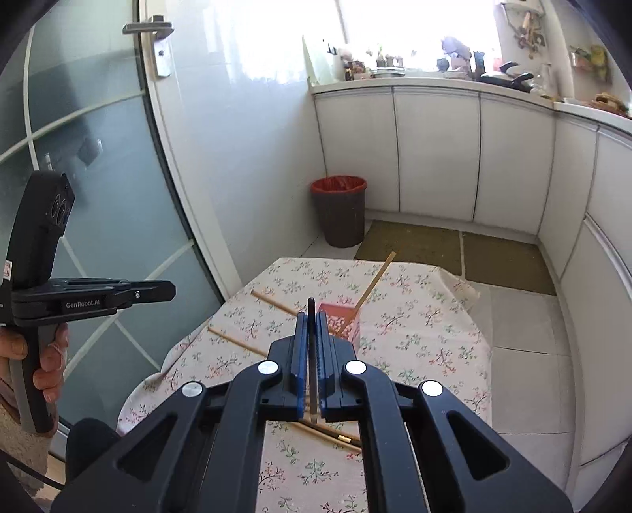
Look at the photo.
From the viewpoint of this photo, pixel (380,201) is 1.235 m away.
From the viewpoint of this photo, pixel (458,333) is 0.410 m away.
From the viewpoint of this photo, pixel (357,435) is 0.299 m away.
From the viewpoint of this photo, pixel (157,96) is 0.334 m away.
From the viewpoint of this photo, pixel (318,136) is 1.143 m away.
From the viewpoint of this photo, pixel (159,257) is 0.447 m away.
